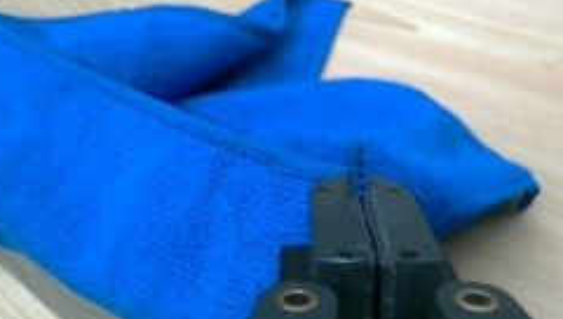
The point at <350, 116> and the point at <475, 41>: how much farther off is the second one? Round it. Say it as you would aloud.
Three centimetres.
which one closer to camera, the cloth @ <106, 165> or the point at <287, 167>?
The point at <287, 167>.
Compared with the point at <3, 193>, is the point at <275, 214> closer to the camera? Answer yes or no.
Yes.
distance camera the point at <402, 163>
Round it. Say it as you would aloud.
Seventeen centimetres.
